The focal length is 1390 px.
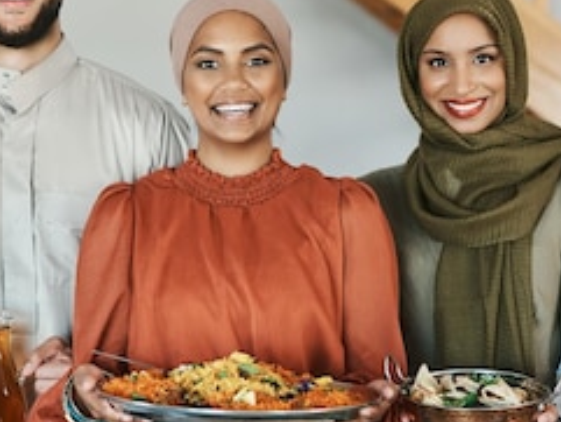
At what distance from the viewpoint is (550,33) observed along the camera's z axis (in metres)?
4.81

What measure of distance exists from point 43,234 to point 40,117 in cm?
18

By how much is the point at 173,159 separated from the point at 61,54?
0.77 feet

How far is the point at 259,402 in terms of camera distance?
1.70m

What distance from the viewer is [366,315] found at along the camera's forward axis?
1.91 metres

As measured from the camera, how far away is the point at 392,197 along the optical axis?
7.05 ft

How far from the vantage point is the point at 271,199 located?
6.39 ft

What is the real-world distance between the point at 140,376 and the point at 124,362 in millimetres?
148

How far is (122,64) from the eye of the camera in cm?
518

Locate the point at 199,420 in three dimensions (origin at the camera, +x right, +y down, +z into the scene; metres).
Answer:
(-0.10, 0.25, 1.67)

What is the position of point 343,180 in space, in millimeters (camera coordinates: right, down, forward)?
(87, -42, 1975)

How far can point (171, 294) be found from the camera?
189 cm

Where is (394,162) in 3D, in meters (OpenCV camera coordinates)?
(0.42, -0.18, 5.28)

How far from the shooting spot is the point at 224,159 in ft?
6.46

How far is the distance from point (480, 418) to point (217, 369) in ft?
1.10

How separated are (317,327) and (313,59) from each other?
342 cm

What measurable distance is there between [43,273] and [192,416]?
485mm

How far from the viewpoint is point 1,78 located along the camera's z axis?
2.08 metres
